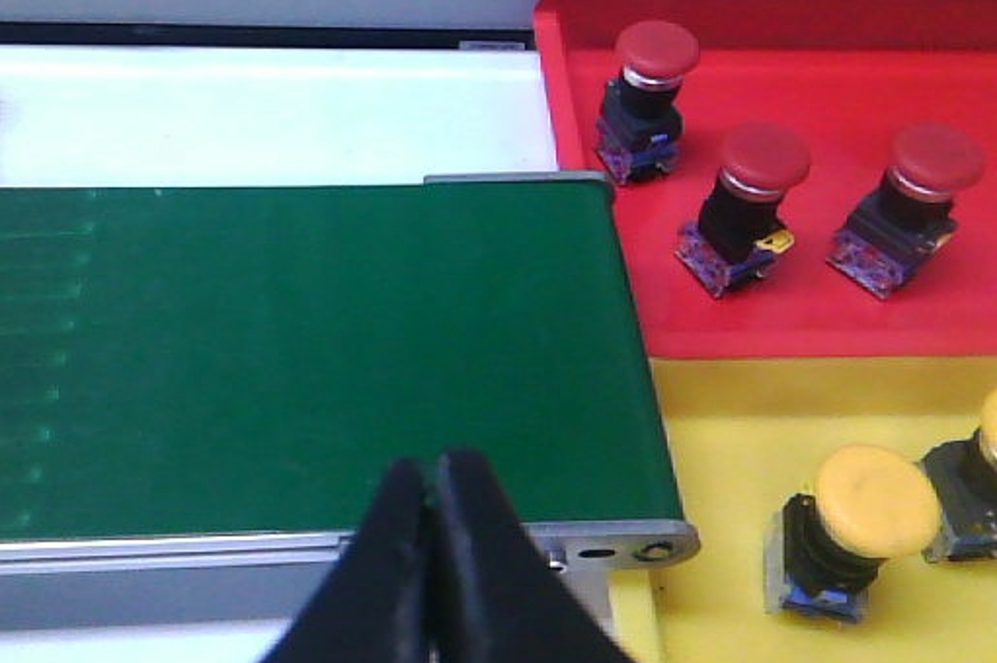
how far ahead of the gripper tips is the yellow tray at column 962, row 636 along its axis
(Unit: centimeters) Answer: 18.3
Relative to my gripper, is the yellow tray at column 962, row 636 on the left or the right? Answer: right
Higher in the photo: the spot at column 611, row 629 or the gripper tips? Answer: the gripper tips
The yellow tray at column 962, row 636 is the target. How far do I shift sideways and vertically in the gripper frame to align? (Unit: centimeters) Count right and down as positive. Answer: 18.7, 17.5
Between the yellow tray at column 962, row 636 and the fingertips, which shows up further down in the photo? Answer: the yellow tray at column 962, row 636
